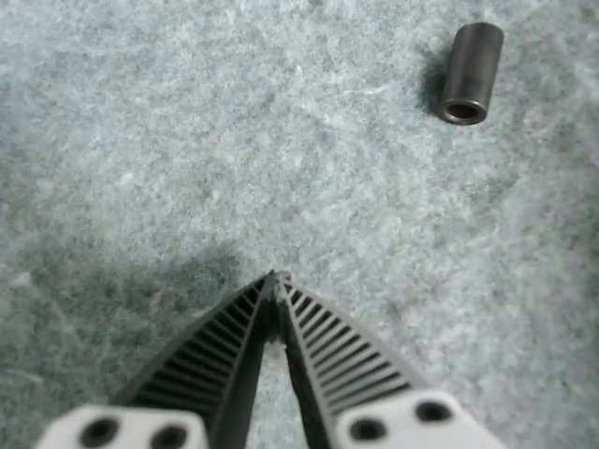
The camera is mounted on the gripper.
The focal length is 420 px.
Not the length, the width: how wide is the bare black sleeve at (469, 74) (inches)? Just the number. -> 0.7
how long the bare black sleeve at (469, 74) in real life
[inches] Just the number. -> 1.5
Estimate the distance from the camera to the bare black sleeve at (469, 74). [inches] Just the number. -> 5.9
